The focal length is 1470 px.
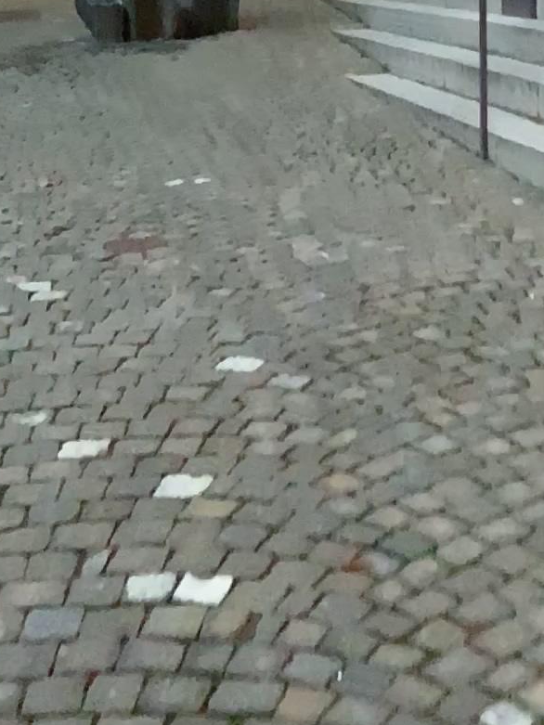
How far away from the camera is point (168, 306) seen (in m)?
4.29

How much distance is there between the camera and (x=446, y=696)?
235 centimetres

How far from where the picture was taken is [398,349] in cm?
386

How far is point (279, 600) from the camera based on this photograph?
2663 mm

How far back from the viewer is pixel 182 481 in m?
3.16

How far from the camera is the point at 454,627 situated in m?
2.54

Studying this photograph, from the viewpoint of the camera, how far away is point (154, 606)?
266cm
